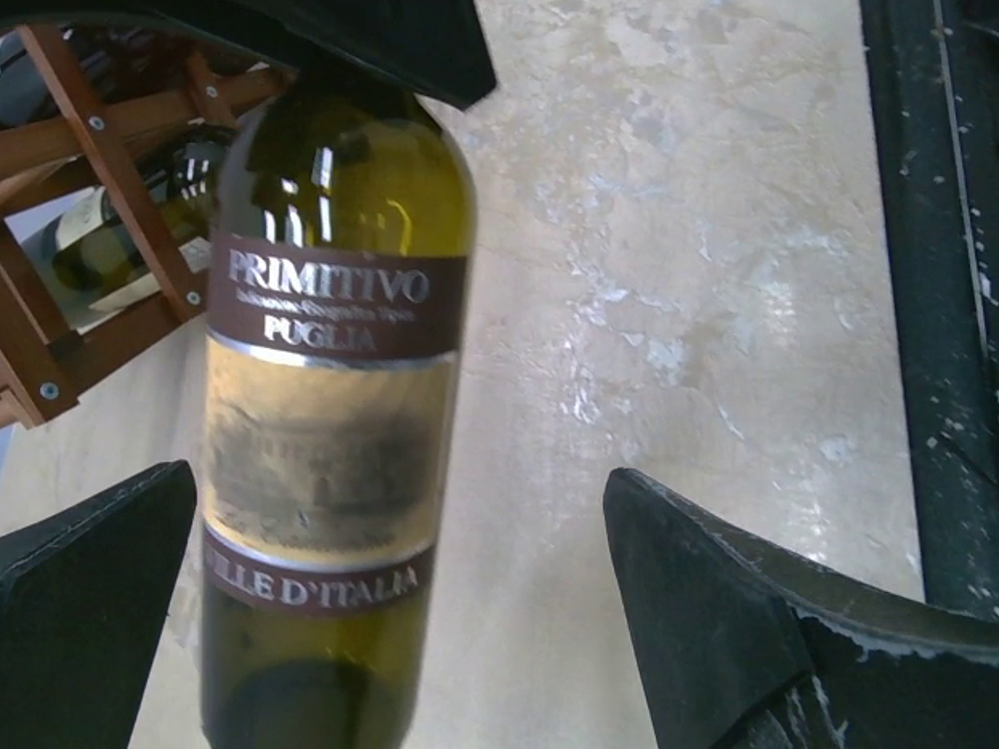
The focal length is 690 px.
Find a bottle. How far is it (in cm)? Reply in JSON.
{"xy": [345, 188], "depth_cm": 16.5}
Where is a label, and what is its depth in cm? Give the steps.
Position in the image: (331, 392)
Edges: (305, 613), (339, 251)
Size in the image = √((339 - 305)² + (613 - 251)²) = 364 px
True size ≈ 9.7 cm
Distance = focal length · true size / size in the image = 690 · 9.7 / 364 = 18.4 cm
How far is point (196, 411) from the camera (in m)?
0.499
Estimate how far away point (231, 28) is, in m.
0.173
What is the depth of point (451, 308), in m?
0.182
